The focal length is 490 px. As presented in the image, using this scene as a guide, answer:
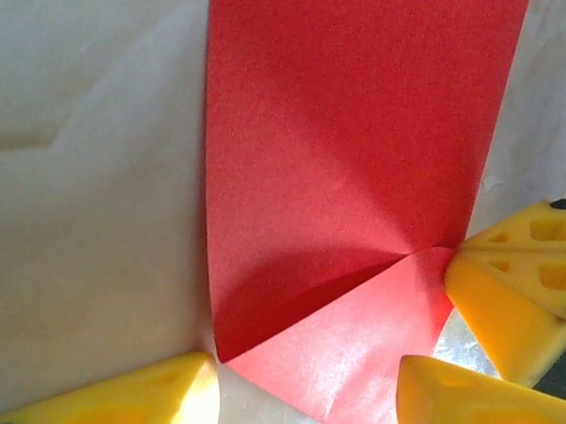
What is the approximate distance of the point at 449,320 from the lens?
0.571 feet

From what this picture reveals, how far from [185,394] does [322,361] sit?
0.172 feet

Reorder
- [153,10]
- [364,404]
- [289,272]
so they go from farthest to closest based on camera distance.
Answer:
1. [364,404]
2. [289,272]
3. [153,10]

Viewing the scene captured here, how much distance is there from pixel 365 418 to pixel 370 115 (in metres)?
0.094

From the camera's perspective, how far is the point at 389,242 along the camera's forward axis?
12.4cm

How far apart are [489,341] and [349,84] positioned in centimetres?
8.7

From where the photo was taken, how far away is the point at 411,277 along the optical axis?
5.40 inches

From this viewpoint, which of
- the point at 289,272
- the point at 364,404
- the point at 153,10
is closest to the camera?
the point at 153,10

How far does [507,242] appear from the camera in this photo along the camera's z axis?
0.140 meters

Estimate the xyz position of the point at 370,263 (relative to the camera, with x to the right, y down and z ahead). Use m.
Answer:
(0.022, 0.013, 0.121)

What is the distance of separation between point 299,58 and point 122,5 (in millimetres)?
33

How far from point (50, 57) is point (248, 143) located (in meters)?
0.034

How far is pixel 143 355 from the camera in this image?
0.275ft

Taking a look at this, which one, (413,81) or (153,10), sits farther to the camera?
(413,81)

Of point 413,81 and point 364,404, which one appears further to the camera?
point 364,404

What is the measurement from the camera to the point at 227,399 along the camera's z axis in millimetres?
103

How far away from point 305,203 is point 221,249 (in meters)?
0.021

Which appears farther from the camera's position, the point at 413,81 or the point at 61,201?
the point at 413,81

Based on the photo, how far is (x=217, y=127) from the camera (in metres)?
0.078

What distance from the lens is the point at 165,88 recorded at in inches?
2.75

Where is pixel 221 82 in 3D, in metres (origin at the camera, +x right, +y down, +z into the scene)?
(-0.009, -0.020, 0.076)

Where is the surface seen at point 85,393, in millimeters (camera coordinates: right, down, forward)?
(-30, 28, 76)

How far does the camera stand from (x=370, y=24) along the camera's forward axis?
9.4cm
